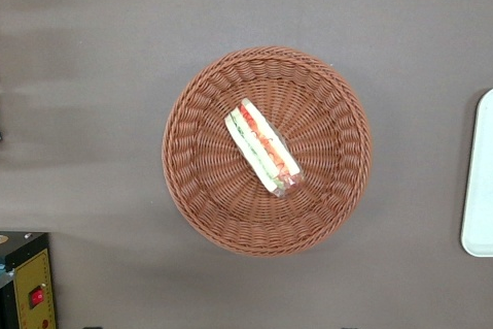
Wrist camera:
Which should you avoid if you want the smaller object, the basket near (202, 191) or the sandwich?
The basket
Which of the basket near (202, 191) or the sandwich would throw a shadow covering more area if both stood equally far from a single light?
The basket
